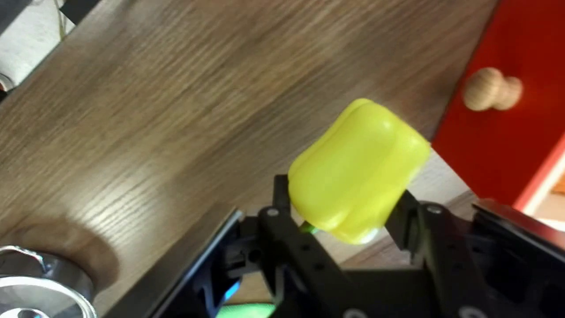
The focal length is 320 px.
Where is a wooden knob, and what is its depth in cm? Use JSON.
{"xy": [491, 88], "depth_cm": 16.9}
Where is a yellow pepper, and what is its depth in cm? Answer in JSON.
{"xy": [357, 172], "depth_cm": 14.4}
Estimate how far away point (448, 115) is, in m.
0.23
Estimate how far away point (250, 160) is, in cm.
24.2
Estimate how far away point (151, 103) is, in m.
0.21
